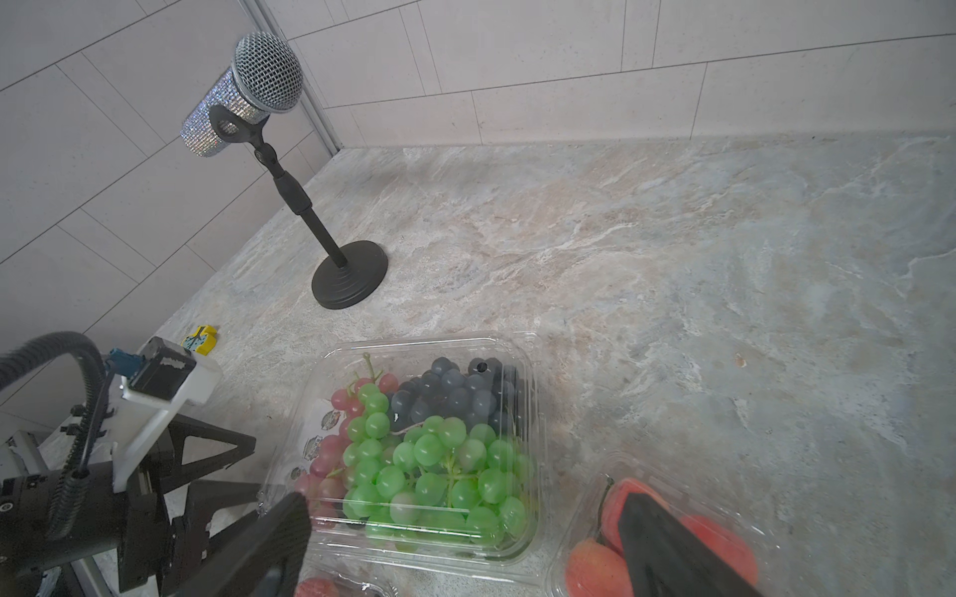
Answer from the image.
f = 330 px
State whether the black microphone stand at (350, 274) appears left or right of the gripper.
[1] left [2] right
1
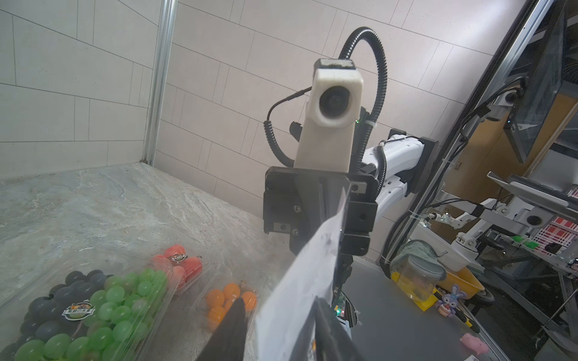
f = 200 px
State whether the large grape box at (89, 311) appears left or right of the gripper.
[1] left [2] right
1
